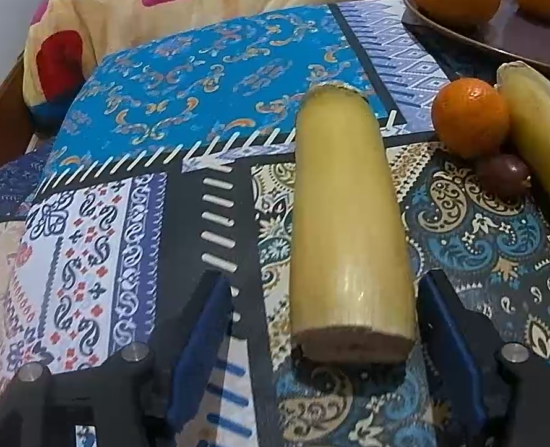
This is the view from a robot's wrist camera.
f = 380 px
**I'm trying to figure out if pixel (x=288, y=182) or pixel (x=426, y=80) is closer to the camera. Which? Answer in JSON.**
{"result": "pixel (x=288, y=182)"}

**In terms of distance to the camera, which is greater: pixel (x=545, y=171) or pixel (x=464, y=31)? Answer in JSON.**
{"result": "pixel (x=464, y=31)"}

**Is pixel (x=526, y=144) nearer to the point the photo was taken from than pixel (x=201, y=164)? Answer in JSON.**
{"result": true}

